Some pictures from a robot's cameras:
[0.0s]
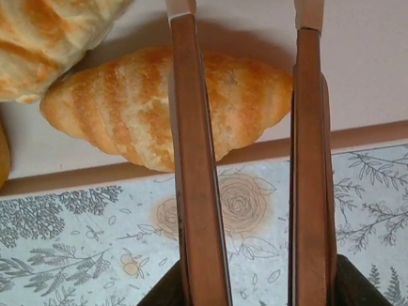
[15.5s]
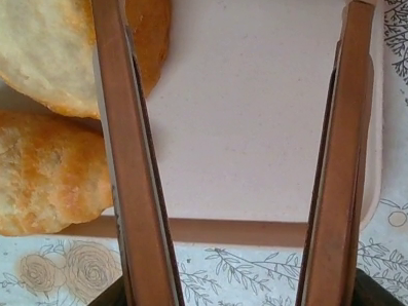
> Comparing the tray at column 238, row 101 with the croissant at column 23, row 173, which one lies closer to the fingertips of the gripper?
the tray
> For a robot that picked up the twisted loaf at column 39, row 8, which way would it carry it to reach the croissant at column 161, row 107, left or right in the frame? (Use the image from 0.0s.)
right
